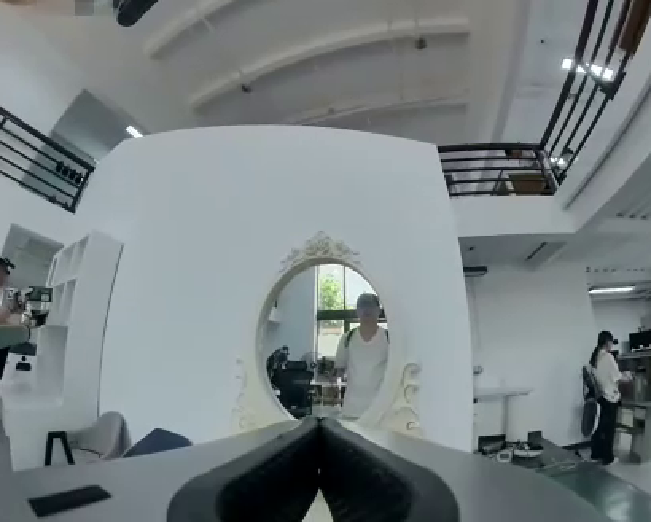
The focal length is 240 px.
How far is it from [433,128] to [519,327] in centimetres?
437.4

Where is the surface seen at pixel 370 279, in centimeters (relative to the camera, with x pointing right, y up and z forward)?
(14.3, -5.7, 76.2)

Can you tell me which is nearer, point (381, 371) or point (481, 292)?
point (381, 371)

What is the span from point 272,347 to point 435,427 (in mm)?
589

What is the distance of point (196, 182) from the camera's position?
50.98 inches

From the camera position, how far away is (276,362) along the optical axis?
0.783 m

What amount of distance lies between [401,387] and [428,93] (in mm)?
5518

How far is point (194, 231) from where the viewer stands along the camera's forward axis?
1.125 meters

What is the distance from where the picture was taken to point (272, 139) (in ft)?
4.026

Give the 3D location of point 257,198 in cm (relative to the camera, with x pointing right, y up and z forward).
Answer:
(-30.6, 28.9, 106.3)

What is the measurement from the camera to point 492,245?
2.419 meters

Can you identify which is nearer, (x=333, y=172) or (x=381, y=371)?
(x=381, y=371)

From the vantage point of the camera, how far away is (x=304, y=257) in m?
0.847

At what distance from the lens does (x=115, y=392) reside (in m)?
0.950

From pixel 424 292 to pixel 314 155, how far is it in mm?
771

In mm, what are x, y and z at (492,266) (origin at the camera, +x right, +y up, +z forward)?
(2433, -18, 3125)

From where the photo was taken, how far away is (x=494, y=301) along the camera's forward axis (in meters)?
2.974

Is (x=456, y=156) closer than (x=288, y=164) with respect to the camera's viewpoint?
No

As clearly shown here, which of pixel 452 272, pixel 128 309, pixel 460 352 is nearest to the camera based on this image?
pixel 460 352

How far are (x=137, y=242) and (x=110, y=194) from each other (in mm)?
1046

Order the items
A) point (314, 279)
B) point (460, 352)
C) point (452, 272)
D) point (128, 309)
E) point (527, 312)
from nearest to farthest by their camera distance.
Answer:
point (460, 352) → point (452, 272) → point (314, 279) → point (128, 309) → point (527, 312)

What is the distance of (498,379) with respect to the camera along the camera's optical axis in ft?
8.366

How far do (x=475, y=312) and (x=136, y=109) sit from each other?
6.334 metres
